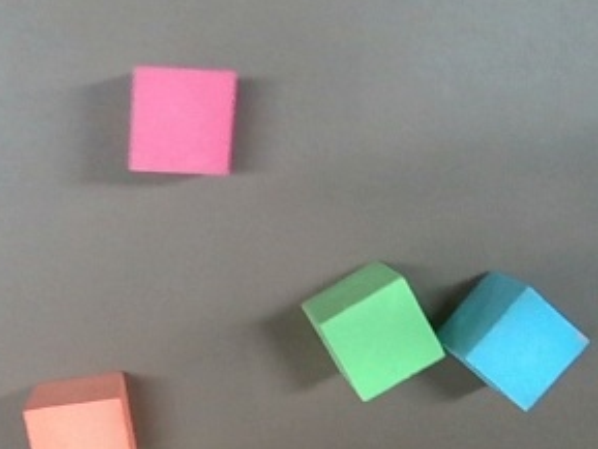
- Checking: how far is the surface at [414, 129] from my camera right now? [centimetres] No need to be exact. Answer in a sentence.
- In this image, the depth of the surface at [414, 129] is roughly 57 centimetres.
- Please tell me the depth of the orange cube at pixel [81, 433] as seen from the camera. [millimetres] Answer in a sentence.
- Seen from the camera, the orange cube at pixel [81, 433] lies at a depth of 484 millimetres.
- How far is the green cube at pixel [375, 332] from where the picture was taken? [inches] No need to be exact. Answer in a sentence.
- From where the picture was taken, the green cube at pixel [375, 332] is about 20 inches away.
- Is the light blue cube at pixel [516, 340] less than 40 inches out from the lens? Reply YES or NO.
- YES
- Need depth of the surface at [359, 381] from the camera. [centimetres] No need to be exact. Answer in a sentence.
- The surface at [359, 381] is at a depth of 52 centimetres.
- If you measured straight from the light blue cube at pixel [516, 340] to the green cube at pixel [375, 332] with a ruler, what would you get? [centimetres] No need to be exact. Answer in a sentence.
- A straight line from the light blue cube at pixel [516, 340] to the green cube at pixel [375, 332] would be 9 centimetres long.
